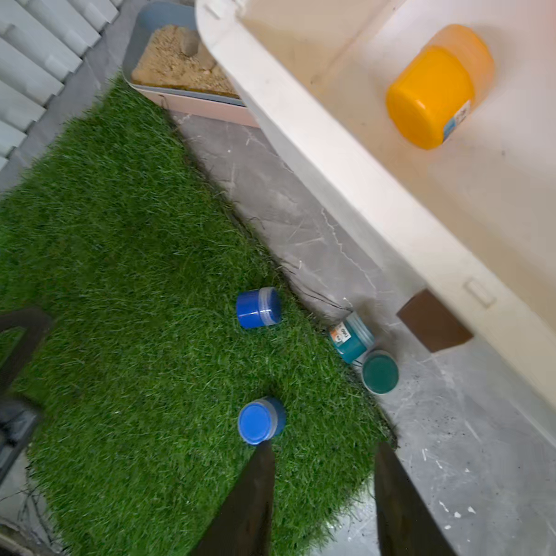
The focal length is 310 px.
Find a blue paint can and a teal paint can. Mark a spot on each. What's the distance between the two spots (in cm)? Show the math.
Blue paint can: at (263, 415), depth ≈ 27.7 cm
Teal paint can: at (350, 334), depth ≈ 28.3 cm
Difference in the image plane ≈ 10.2 cm
Depth difference = 28.3 − 27.7 = 0.6 cm
Total distance = √(difference in the image plane² + depth difference²) = √(10.2² + 0.6²) = 10.2 cm
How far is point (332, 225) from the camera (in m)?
0.326
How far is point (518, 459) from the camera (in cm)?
28.2
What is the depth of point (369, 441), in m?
0.293
